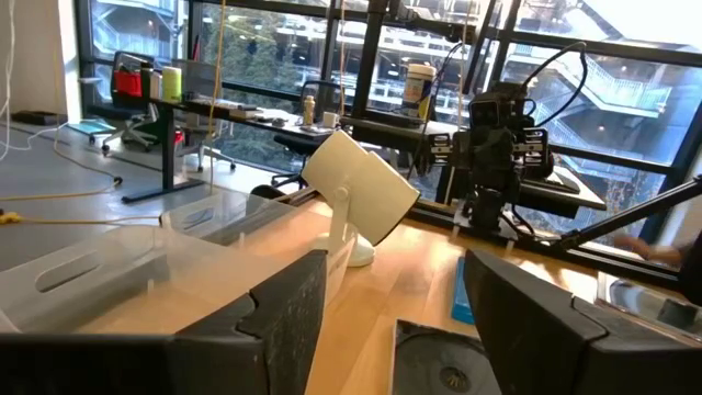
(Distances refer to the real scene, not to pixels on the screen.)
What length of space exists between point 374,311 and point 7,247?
2326 mm

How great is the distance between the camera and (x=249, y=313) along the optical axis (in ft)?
0.217

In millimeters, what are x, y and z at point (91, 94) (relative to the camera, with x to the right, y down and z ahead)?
(-2953, -1198, 3948)

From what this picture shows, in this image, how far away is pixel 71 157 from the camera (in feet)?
10.611

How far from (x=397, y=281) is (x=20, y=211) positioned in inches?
108.87

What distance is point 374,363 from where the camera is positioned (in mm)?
351

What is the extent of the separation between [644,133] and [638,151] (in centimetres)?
15.5

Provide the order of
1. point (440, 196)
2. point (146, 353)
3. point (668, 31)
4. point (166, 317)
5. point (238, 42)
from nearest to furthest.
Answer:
point (146, 353) → point (166, 317) → point (440, 196) → point (668, 31) → point (238, 42)

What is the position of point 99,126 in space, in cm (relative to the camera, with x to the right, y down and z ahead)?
(-278.3, -81.6, 383.5)

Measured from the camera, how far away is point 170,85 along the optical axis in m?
2.274

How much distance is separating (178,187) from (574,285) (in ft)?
10.167

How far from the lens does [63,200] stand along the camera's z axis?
2.450 metres

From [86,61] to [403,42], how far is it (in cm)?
349.5

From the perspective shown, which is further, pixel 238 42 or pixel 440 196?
pixel 238 42

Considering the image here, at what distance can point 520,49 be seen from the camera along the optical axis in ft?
9.842

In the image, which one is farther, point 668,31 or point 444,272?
point 668,31

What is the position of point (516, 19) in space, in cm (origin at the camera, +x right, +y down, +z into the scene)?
(135.1, -151.9, 293.2)

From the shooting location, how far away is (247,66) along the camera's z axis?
3.497 metres

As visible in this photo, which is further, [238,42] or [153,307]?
[238,42]

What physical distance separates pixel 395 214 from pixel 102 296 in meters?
0.351

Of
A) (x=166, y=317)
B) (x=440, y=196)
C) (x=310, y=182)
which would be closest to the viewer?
(x=166, y=317)

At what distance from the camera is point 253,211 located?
1.802 feet

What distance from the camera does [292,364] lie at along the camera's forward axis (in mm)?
74
